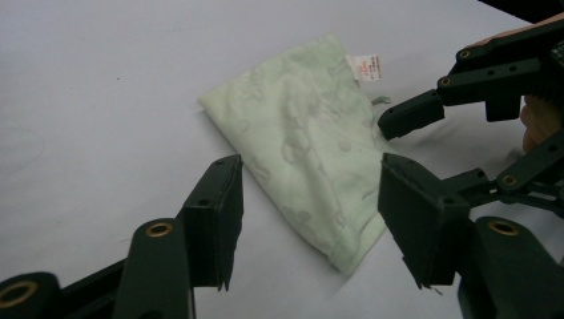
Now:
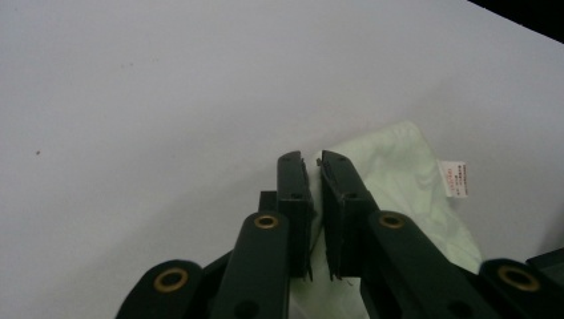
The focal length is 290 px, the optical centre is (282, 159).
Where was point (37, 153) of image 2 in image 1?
[115, 78]
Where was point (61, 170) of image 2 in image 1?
[132, 89]
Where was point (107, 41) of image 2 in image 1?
[161, 13]
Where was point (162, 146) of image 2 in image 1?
[201, 80]
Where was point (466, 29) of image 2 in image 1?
[459, 17]
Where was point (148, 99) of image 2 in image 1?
[191, 51]
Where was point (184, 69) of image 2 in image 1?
[218, 34]
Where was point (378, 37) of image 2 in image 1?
[378, 20]
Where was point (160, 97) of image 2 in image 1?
[200, 51]
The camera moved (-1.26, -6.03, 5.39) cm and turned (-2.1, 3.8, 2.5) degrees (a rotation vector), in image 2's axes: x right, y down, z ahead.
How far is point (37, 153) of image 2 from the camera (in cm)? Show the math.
Same point in image 1: (115, 78)
Lens distortion: small
With the camera's turn undone = (115, 78) rotated by (2.1, -3.8, -2.5) degrees = (82, 71)
Parallax in y = 71 - 153 = -82 px
Pixels from centre = 71 - 159 = -88 px
Depth = (focal length · move down - pixels from centre · move ahead) / parallax = (290 · (-6.03) - (-88) · 5.39) / (-82) = (-1748.7 - (-474.32)) / (-82) = -1274.38 / (-82) = 15.5 cm
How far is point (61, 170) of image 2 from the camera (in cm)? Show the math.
Same point in image 1: (132, 89)
Lens distortion: small
With the camera's turn undone = (132, 89) rotated by (2.1, -3.8, -2.5) degrees = (102, 82)
Parallax in y = 82 - 170 = -88 px
Pixels from centre = 82 - 159 = -77 px
Depth = (focal length · move down - pixels from centre · move ahead) / parallax = (290 · (-6.03) - (-77) · 5.39) / (-88) = (-1748.7 - (-415.03)) / (-88) = -1333.67 / (-88) = 15.2 cm
